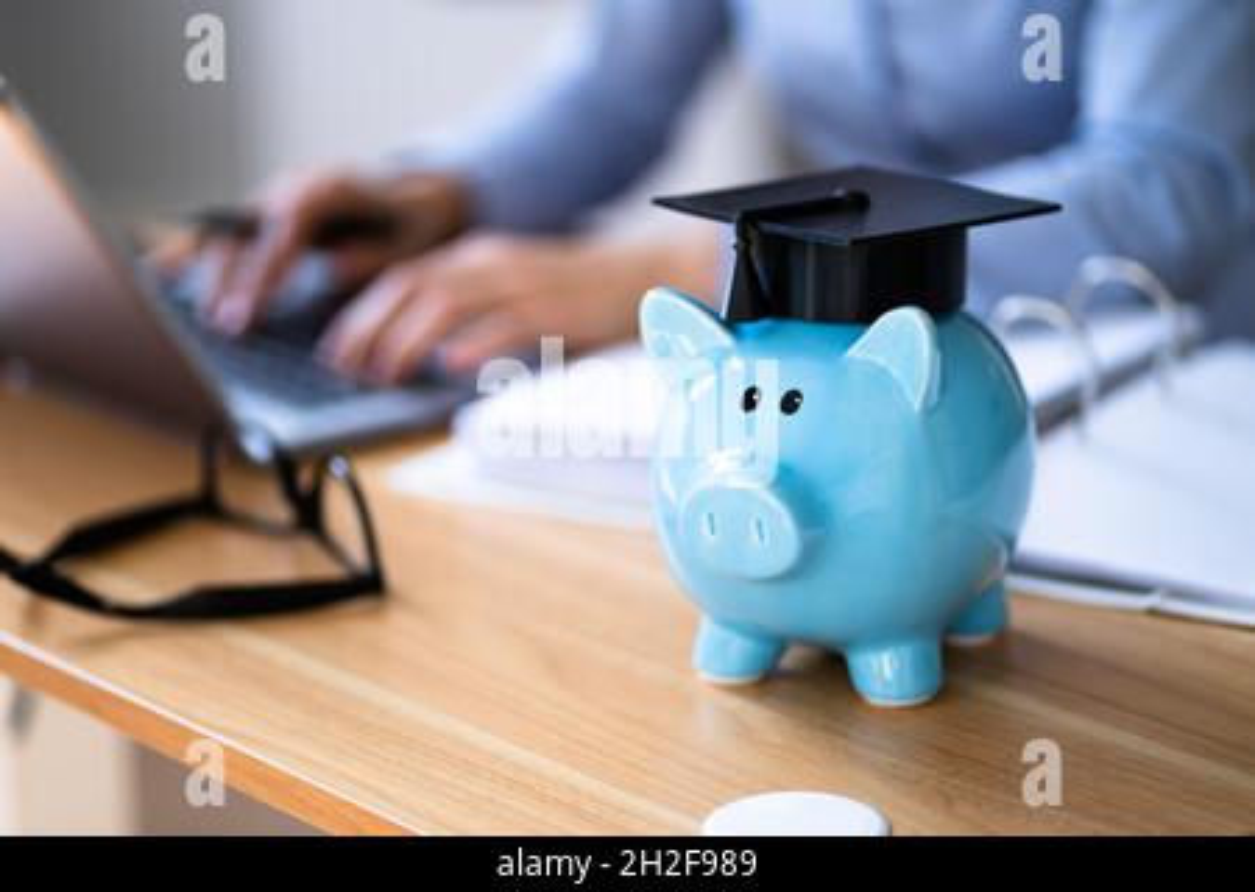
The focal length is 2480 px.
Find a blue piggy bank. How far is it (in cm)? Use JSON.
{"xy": [838, 489], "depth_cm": 66.4}
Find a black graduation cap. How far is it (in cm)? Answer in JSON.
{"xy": [852, 241], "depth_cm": 65.3}
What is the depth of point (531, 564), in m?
0.797
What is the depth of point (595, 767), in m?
0.667
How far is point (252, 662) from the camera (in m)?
0.730
